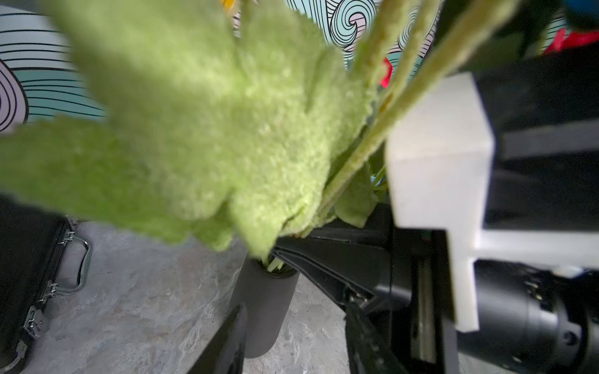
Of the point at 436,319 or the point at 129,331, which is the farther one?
the point at 129,331

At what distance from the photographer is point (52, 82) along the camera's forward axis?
0.349 m

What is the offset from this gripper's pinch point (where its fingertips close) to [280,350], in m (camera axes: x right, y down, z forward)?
(-0.026, 0.216, 0.279)

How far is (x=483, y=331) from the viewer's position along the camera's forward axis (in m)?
0.093

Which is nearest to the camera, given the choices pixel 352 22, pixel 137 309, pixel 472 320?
pixel 472 320

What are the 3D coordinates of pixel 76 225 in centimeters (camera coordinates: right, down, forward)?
(-44.8, 6.6, 42.8)

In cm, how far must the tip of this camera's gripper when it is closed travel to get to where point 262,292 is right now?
19.8

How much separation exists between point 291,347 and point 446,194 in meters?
0.424

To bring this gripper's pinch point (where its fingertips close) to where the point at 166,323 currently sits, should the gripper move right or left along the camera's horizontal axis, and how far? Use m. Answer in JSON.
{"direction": "left", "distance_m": 0.222}

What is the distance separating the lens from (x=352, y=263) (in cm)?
11.0

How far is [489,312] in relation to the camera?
9.1 centimetres

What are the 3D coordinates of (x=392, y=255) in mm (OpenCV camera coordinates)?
(49, 30, 105)

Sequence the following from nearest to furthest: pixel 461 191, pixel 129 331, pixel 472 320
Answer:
pixel 461 191
pixel 472 320
pixel 129 331

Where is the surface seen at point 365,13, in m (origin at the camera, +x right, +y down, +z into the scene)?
(0.176, -0.417, 0.526)

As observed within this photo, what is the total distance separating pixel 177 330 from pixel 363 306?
0.379 meters

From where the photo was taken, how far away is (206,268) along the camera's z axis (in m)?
0.453

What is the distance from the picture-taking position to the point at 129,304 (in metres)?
0.365

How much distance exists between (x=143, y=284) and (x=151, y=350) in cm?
11.3

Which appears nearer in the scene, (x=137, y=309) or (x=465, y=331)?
(x=465, y=331)

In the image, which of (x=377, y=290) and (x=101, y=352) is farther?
(x=101, y=352)

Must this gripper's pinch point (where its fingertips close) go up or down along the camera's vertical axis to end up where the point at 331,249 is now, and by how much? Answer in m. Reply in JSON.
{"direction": "up", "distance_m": 0.020}

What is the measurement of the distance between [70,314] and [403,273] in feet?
1.630

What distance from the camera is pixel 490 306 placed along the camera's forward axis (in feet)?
0.299

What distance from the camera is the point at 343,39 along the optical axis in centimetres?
54.1

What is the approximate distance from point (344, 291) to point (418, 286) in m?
0.046

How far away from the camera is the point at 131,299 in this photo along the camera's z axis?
14.66 inches

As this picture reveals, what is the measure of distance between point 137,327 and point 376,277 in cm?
42.3
